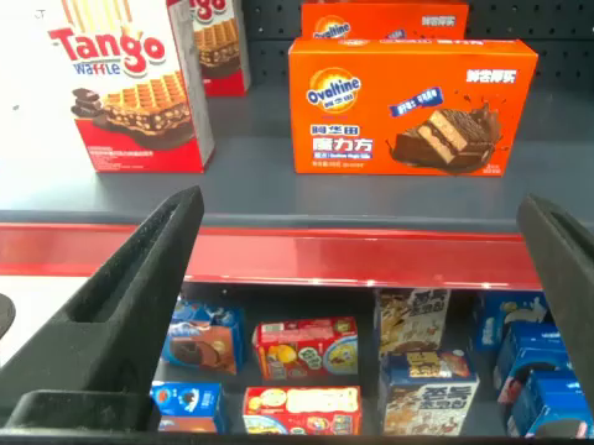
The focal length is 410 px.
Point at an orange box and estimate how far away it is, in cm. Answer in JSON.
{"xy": [406, 105], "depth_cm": 29.5}
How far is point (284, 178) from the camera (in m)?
0.330
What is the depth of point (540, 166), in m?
0.348
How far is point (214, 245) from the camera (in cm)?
28.7
